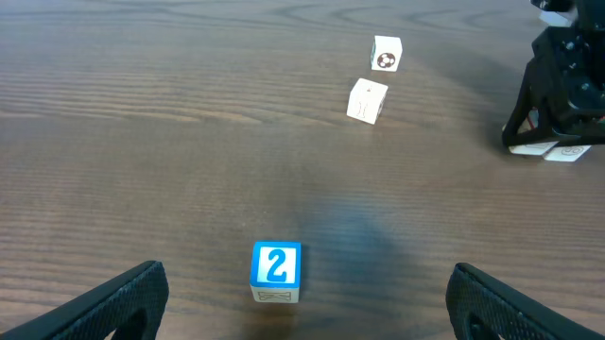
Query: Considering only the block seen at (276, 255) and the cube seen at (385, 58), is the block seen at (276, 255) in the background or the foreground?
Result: the foreground
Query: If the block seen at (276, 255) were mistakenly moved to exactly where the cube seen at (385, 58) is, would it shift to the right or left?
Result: right
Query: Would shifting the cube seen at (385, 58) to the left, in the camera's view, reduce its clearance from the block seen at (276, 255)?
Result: yes
